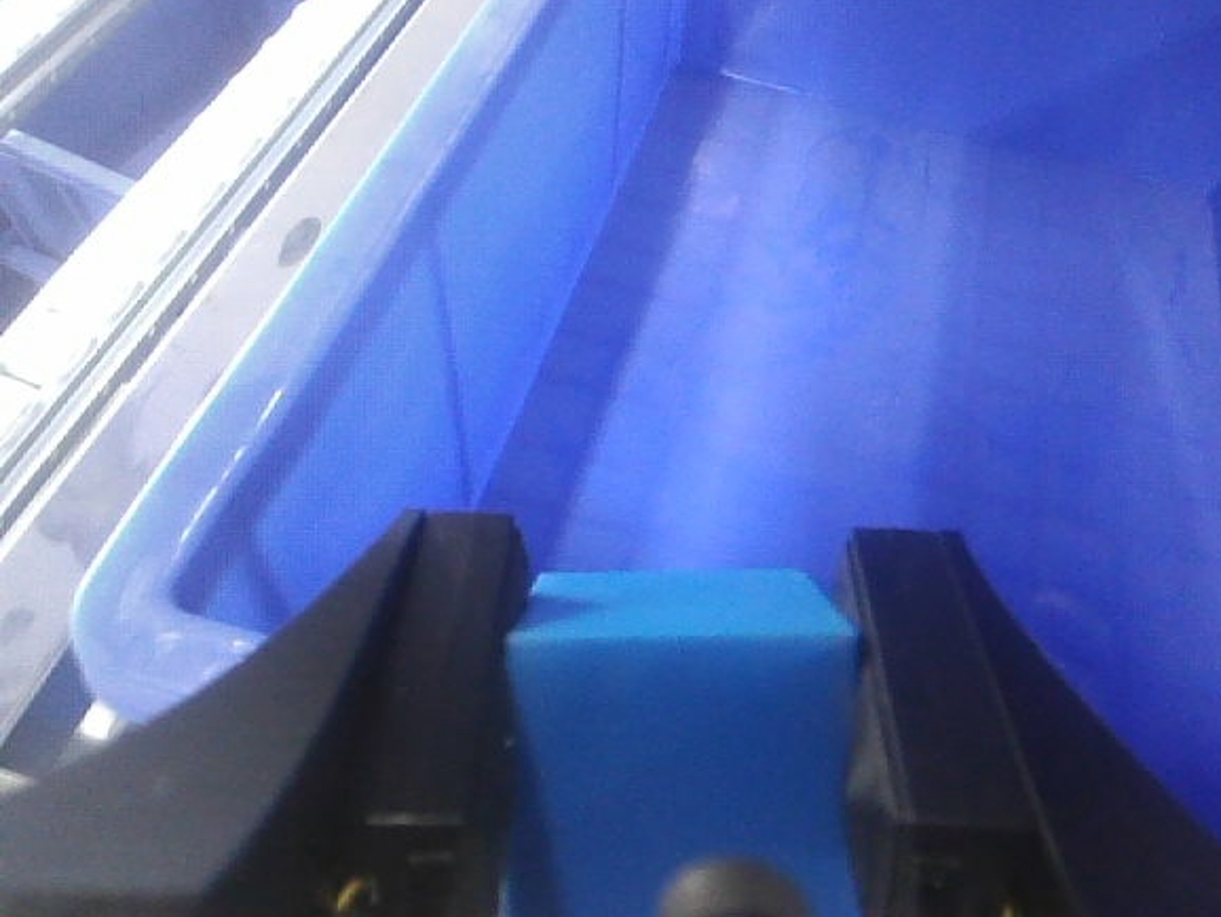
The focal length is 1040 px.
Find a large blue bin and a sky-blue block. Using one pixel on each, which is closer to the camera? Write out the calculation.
Large blue bin: pixel (833, 220), depth ≈ 53.6 cm
Sky-blue block: pixel (687, 696), depth ≈ 9.7 cm
Comparison: 9.7 < 53.6
Answer: sky-blue block
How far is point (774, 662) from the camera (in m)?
0.096
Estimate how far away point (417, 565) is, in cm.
10.6
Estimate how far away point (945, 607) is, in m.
0.098
